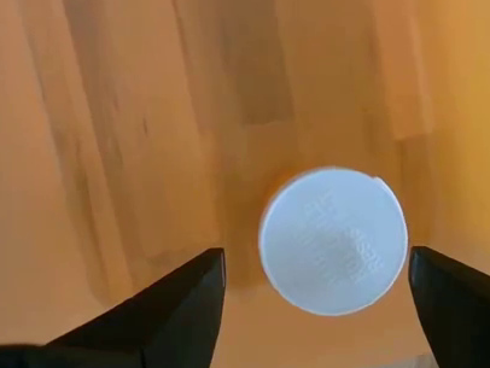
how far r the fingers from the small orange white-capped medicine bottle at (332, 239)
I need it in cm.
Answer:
Approx. 0.7 centimeters
